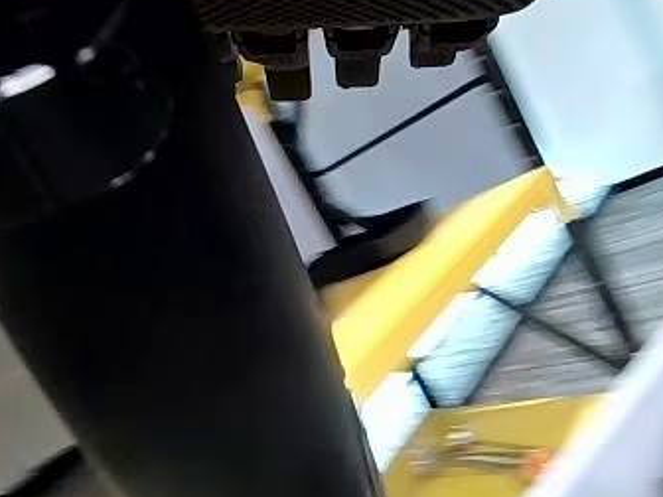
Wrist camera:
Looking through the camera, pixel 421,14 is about 7.4 cm away.
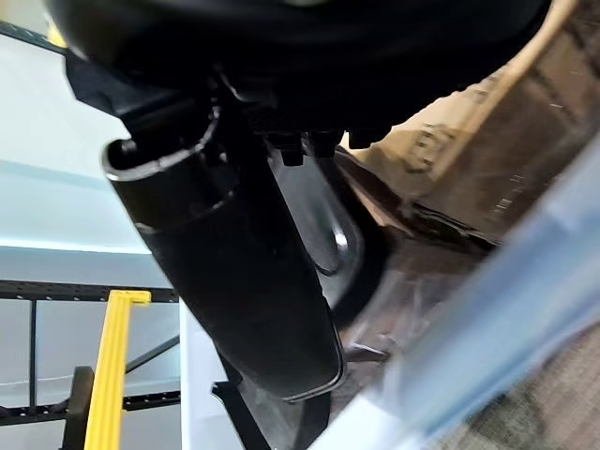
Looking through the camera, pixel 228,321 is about 7.3 cm away.
